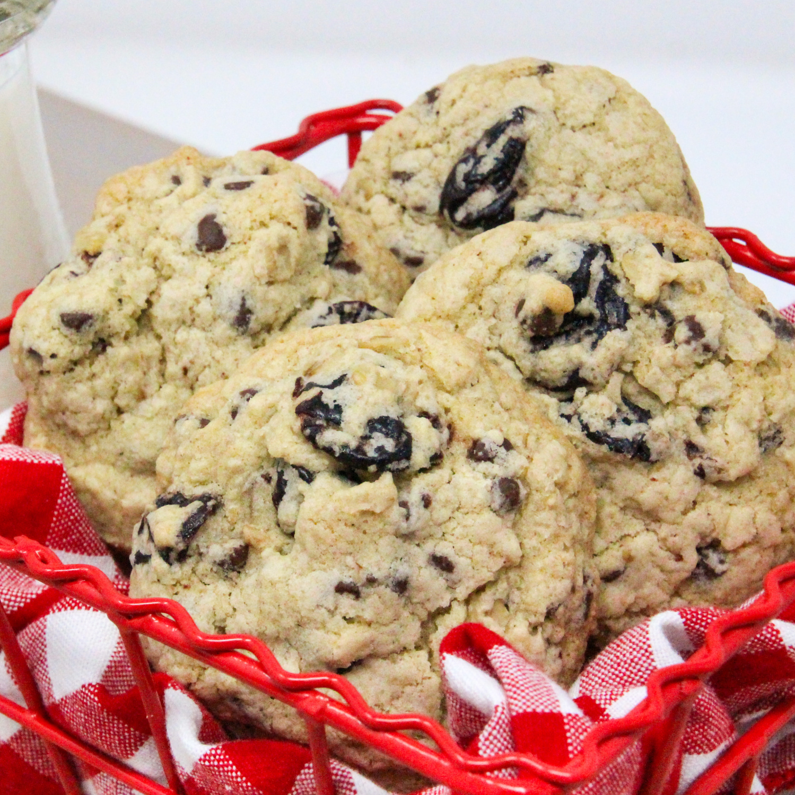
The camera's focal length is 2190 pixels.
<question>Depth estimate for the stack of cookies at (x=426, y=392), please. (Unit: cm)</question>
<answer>36.4</answer>
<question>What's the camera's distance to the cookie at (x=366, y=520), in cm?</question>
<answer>35.8</answer>
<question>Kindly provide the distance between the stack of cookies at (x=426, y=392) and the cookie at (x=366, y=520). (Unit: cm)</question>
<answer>2.4</answer>
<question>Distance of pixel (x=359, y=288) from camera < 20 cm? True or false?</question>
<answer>false</answer>
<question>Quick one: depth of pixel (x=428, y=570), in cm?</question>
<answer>36.2</answer>
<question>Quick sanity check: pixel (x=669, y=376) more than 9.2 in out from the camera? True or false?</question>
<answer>true</answer>
